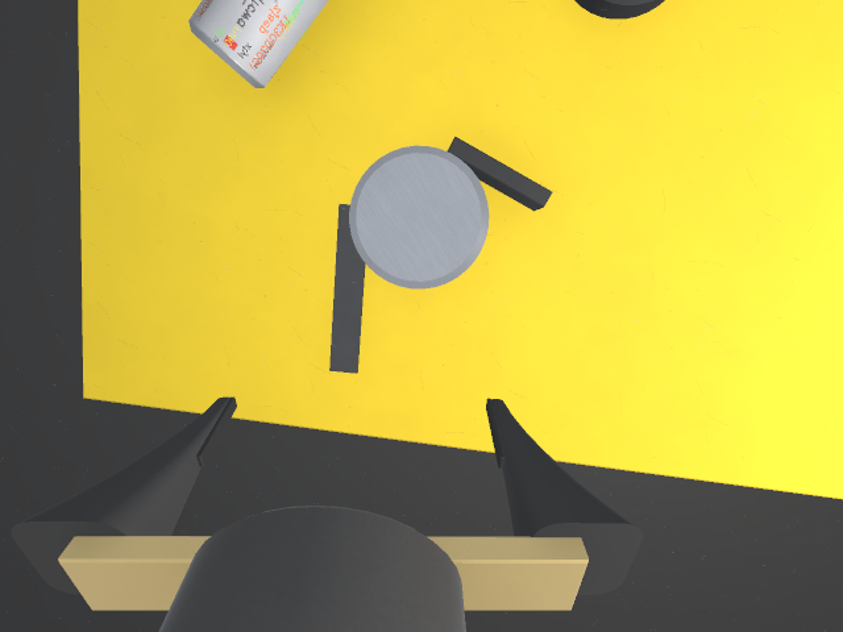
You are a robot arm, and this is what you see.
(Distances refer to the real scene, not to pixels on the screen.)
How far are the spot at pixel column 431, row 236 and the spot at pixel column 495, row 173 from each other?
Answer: around 10.8 cm
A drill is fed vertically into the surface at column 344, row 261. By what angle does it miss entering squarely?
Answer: around 0°
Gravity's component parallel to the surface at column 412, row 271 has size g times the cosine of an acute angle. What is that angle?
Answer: around 90°
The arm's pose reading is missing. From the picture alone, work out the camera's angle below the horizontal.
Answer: around 80°
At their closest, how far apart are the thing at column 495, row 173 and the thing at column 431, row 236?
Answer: around 1.6 cm
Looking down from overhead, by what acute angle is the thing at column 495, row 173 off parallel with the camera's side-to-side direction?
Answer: around 29°
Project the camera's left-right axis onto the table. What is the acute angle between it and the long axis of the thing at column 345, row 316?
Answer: around 85°
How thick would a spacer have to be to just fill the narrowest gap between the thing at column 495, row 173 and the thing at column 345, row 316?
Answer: around 6.5 cm
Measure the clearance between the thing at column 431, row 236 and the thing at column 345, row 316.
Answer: around 1.1 cm
